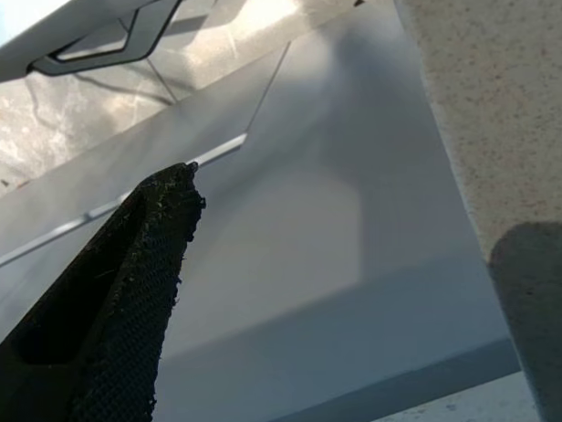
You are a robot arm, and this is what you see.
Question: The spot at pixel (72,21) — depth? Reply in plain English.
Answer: Measured from the camera, the spot at pixel (72,21) is 27.6 inches away.

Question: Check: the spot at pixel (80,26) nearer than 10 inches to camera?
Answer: No.

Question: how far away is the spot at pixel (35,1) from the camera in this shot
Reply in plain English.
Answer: The spot at pixel (35,1) appears at a camera distance of 26.7 inches.

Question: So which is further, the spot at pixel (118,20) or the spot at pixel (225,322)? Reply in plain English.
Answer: Comparing how far the spot at pixel (118,20) and the spot at pixel (225,322) are from the camera, the farther is the spot at pixel (118,20).

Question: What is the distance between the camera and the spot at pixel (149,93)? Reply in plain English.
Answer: The camera sees the spot at pixel (149,93) at a depth of 38.7 inches.

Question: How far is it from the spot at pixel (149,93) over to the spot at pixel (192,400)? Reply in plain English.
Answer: The distance of the spot at pixel (149,93) from the spot at pixel (192,400) is about 31.7 inches.

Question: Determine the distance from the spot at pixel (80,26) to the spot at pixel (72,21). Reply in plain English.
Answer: The distance separating the spot at pixel (80,26) and the spot at pixel (72,21) is roughly 0.4 inches.

